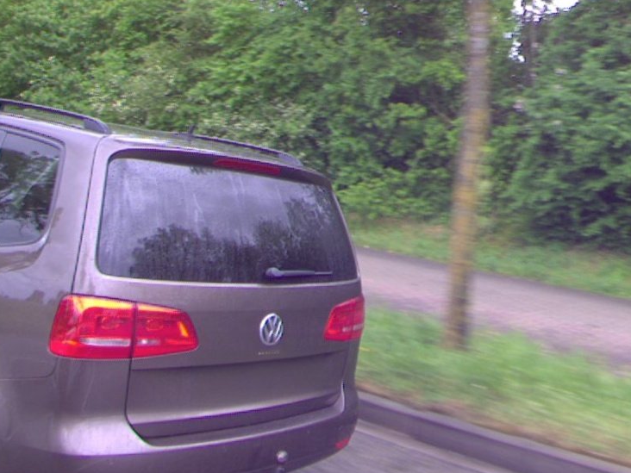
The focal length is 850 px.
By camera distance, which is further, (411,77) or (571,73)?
(411,77)

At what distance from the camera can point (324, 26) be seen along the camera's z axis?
17977 mm

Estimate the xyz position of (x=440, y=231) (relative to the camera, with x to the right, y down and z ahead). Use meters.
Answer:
(2.26, -0.08, 15.37)

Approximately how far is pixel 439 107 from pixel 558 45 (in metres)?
3.01

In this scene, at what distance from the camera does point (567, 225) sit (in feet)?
44.8

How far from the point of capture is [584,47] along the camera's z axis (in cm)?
1339

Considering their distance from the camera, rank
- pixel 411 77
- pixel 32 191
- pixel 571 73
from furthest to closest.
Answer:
pixel 411 77
pixel 571 73
pixel 32 191

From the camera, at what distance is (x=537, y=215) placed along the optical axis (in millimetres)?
13774

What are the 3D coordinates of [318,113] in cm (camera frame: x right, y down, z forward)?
(10, -239, 1736)

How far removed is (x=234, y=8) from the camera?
18456 mm

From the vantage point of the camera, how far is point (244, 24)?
61.8ft

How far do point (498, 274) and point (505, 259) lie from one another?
0.68 m

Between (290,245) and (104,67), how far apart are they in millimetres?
18424

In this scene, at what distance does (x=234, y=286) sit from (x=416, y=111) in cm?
1547

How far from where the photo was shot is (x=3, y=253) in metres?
3.99

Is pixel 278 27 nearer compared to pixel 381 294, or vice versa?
pixel 381 294

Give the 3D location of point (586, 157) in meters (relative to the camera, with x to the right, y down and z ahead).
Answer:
(4.13, -1.16, 12.52)

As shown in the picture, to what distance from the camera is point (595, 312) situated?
31.9 feet

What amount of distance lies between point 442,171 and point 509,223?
1622mm

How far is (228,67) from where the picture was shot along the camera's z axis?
18259 millimetres

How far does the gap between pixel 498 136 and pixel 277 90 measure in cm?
522

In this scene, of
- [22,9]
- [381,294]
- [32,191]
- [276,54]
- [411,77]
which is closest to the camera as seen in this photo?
[381,294]

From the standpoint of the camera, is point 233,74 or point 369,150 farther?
point 233,74
